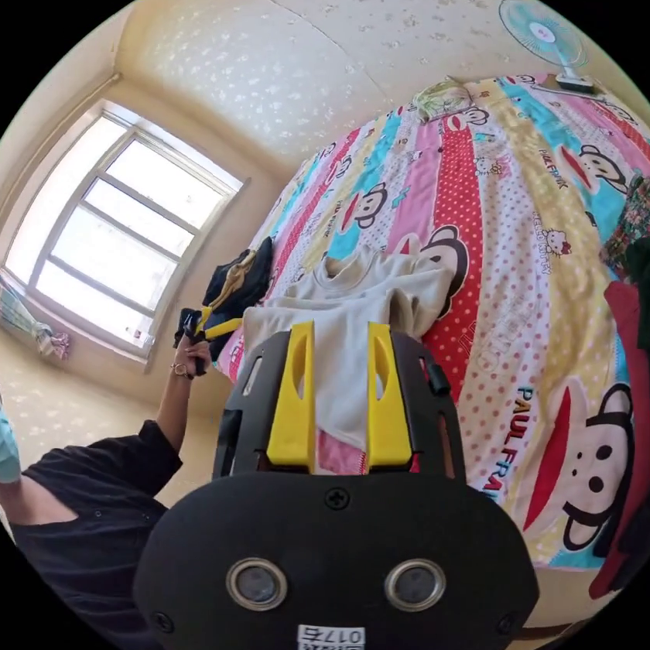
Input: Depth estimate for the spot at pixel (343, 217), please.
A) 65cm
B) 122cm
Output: A
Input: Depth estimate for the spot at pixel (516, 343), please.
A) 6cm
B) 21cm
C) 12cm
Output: B
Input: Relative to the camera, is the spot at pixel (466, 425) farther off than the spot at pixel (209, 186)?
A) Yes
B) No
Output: B
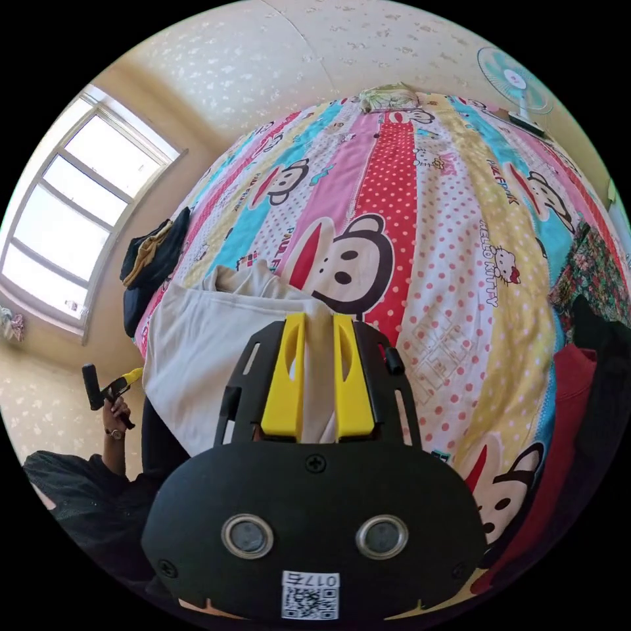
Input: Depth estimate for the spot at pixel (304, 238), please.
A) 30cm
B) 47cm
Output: A
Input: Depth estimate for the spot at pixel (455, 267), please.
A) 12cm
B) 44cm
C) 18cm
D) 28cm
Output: C
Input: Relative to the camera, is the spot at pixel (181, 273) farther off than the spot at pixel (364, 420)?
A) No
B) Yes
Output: B
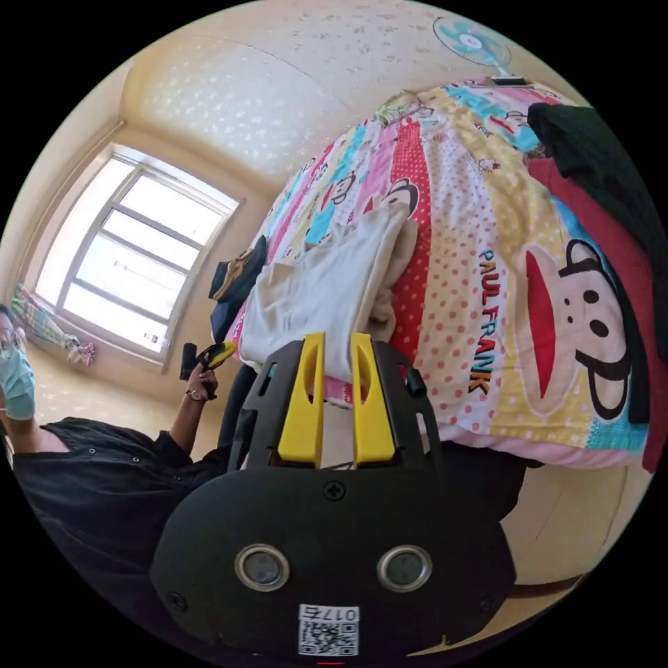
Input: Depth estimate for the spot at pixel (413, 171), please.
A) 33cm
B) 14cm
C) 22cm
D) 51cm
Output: A
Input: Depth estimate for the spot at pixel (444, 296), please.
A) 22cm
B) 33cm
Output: A
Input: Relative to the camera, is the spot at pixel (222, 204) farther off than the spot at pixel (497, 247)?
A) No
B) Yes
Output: B
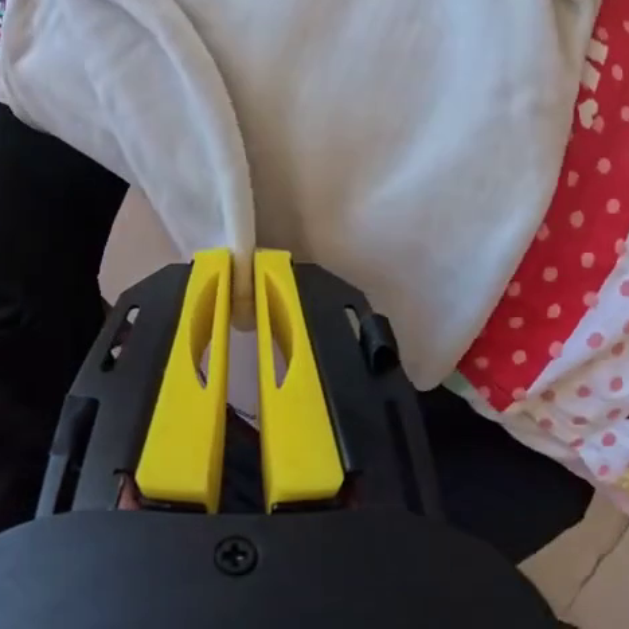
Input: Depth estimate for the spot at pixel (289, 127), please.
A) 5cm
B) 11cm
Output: B
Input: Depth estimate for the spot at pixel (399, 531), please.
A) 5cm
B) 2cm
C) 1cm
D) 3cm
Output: A
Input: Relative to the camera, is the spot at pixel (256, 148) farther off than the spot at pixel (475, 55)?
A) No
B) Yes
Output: B
